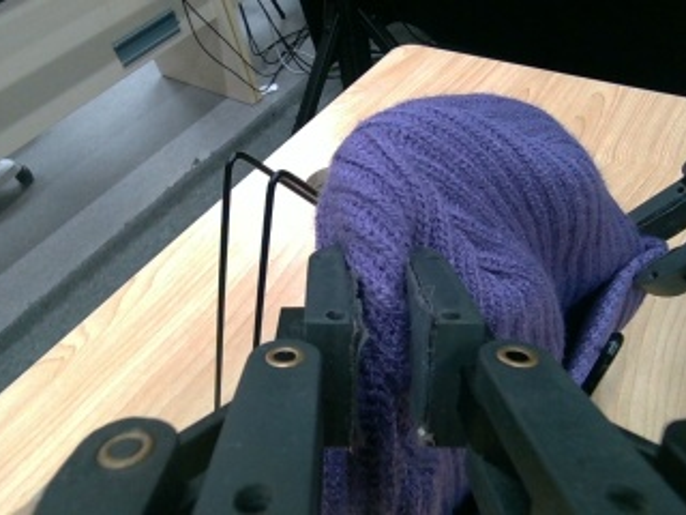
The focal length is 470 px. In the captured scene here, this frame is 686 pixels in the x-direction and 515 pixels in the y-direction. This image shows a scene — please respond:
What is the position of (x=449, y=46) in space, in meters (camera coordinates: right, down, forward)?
(0.338, -0.674, 1.493)

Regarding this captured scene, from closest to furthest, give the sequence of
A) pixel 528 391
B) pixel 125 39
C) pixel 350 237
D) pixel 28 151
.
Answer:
pixel 528 391 → pixel 350 237 → pixel 125 39 → pixel 28 151

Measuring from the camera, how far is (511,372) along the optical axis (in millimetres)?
67

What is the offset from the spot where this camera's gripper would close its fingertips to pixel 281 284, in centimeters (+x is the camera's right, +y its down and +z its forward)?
(-5.5, 1.4, 26.1)

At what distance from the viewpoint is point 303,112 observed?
4.597ft

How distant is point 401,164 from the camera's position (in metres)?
0.12

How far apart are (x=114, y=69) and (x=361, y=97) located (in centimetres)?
99.7

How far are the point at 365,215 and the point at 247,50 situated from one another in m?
1.59

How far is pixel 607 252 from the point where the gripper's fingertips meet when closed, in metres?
0.12

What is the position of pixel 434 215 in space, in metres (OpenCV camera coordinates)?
(0.021, -0.010, 0.111)

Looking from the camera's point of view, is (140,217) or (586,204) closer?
(586,204)

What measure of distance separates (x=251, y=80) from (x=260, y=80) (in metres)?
0.14

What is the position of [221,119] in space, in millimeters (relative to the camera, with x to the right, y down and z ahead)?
(-420, -478, 1594)

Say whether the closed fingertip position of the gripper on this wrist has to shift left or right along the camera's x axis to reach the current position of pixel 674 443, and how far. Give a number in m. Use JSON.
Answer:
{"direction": "right", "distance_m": 0.034}

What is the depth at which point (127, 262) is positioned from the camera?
1254mm

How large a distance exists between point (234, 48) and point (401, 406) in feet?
5.25

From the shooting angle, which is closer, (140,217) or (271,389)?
(271,389)

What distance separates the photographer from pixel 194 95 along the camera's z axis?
5.643 ft

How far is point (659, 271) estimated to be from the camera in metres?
0.20

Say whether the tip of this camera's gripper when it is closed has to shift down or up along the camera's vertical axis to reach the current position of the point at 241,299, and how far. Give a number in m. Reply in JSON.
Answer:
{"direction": "down", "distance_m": 0.026}

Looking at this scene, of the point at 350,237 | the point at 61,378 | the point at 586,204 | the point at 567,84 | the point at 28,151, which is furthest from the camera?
the point at 28,151

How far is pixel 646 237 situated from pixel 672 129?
0.26 meters

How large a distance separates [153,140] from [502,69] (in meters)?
1.37

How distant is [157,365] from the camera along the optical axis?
346 mm

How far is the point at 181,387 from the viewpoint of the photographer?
33.2 centimetres

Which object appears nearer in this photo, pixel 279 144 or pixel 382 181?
pixel 382 181

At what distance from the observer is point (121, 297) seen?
39.3 centimetres
